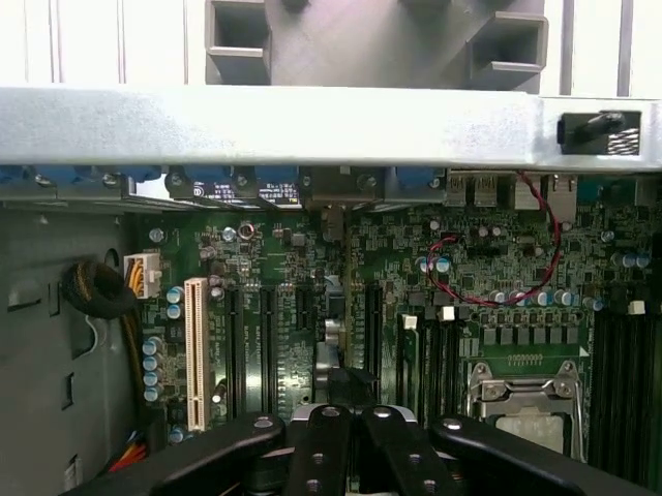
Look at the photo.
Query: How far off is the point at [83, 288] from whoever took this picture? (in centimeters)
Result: 17 cm
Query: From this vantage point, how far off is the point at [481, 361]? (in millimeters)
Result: 247 mm
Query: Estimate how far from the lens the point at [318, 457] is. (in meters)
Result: 0.08 m
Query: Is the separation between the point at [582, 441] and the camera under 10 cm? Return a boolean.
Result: false
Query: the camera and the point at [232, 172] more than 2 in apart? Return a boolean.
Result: true
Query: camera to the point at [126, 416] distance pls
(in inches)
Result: 9 in
